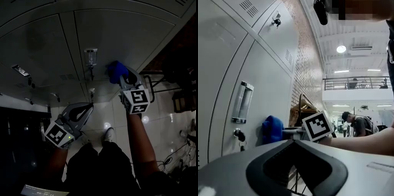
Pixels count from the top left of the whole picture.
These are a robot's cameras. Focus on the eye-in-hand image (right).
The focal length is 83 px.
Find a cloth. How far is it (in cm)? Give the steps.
Position in the image: (272, 129)
Edges: (261, 130), (284, 129)
Span in pixels = √((284 - 261)² + (130 - 129)²) = 23 px
Real span ≈ 6.9 cm
Depth = focal length × real span / span in pixels = 83 × 6.9 / 23 = 24.9 cm
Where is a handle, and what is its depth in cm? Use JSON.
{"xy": [243, 103], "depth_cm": 19.5}
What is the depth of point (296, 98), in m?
1.63
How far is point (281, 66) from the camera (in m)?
0.35
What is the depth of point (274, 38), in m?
0.30
